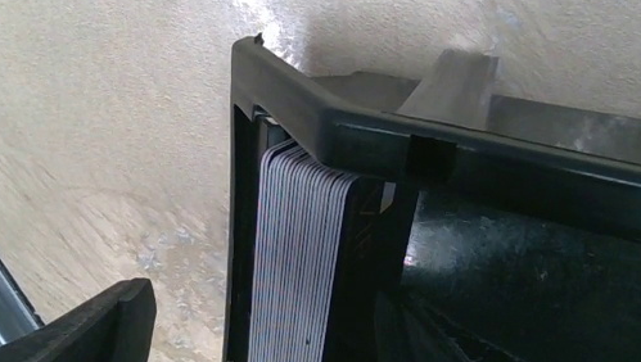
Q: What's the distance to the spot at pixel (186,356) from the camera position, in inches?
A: Close to 9.1 in.
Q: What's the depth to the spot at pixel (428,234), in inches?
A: It's roughly 6.8 in from the lens.
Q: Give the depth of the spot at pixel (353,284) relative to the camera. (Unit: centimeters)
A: 12.9 cm, roughly.
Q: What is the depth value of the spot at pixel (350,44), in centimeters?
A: The camera is 16.1 cm from the spot at pixel (350,44).
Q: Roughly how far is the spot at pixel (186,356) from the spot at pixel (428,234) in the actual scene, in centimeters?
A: Looks like 12.2 cm.
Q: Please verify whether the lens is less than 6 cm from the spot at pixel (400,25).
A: No.
